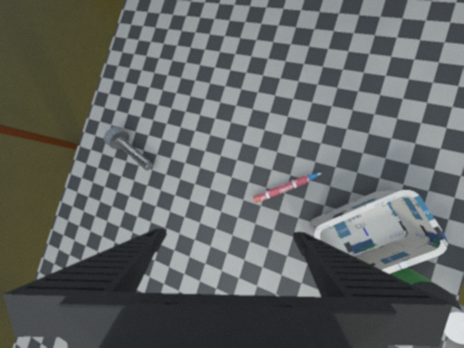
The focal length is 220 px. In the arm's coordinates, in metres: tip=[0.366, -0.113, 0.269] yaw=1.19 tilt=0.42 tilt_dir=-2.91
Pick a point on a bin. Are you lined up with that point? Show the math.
Bin: at (383, 230)
Spot straight below the gripper: (270, 207)
Error right in the image ≈ 0.185 m
Error up in the image ≈ -0.031 m
Image right, in the arm's axes = (cos(yaw), sin(yaw)) = (cos(1.19), sin(1.19)) = (0.372, 0.928)
Image up, in the arm's axes = (-sin(yaw), cos(yaw)) = (-0.928, 0.372)
Move = error right × image right + error up × image up = 0.185 × (0.372, 0.928) + (-0.031) × (-0.928, 0.372) = (0.098, 0.160) m
New position = tip + move = (0.366, -0.113) + (0.098, 0.160) = (0.464, 0.047) m
Length of the move = √(0.098² + 0.160²) = 0.188 m
Lined up (within 0.02 m)? 0.188 ≥ 0.02, so no
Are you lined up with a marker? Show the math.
Marker: at (285, 188)
Spot straight below the gripper: (270, 207)
Error right in the image ≈ 0.027 m
Error up in the image ≈ 0.035 m
Image right, in the arm's axes = (cos(yaw), sin(yaw)) = (cos(1.19), sin(1.19)) = (0.372, 0.928)
Image up, in the arm's axes = (-sin(yaw), cos(yaw)) = (-0.928, 0.372)
Move = error right × image right + error up × image up = 0.027 × (0.372, 0.928) + 0.035 × (-0.928, 0.372) = (-0.022, 0.038) m
New position = tip + move = (0.366, -0.113) + (-0.022, 0.038) = (0.344, -0.075) m
Length of the move = √((-0.022)² + 0.038²) = 0.044 m
Lined up (within 0.02 m)? 0.044 ≥ 0.02, so no
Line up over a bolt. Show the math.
Bolt: at (119, 140)
Spot straight below the gripper: (270, 207)
Error right in the image ≈ -0.319 m
Error up in the image ≈ 0.132 m
Image right, in the arm's axes = (cos(yaw), sin(yaw)) = (cos(1.19), sin(1.19)) = (0.372, 0.928)
Image up, in the arm's axes = (-sin(yaw), cos(yaw)) = (-0.928, 0.372)
Move = error right × image right + error up × image up = -0.319 × (0.372, 0.928) + 0.132 × (-0.928, 0.372) = (-0.241, -0.247) m
New position = tip + move = (0.366, -0.113) + (-0.241, -0.247) = (0.125, -0.360) m
Length of the move = √((-0.241)² + (-0.247)²) = 0.345 m
Already lined up (within 0.02 m)? 0.345 ≥ 0.02, so no
